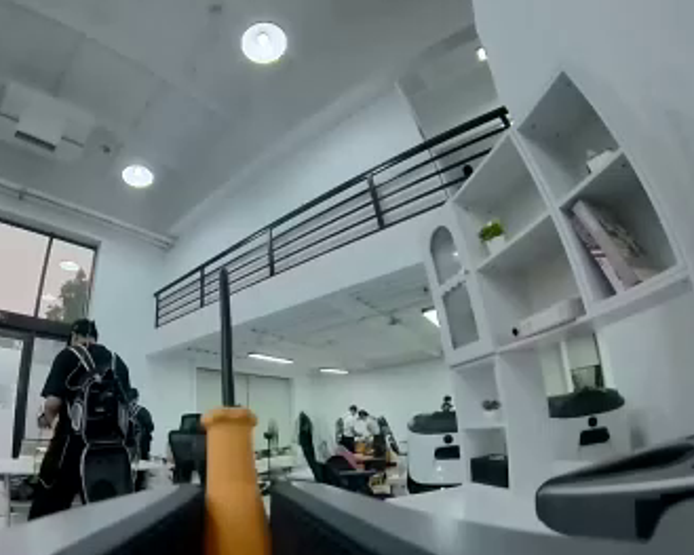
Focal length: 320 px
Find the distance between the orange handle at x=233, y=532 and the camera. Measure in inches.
About 3.2 inches.
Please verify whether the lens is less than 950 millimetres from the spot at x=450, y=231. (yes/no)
No.
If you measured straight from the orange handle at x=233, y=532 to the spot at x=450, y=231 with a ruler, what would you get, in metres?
About 1.463 metres.
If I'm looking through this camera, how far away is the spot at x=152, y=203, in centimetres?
About 541.6 centimetres.
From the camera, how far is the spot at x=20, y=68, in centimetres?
About 247.7 centimetres.
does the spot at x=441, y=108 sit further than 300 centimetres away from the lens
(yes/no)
Yes.
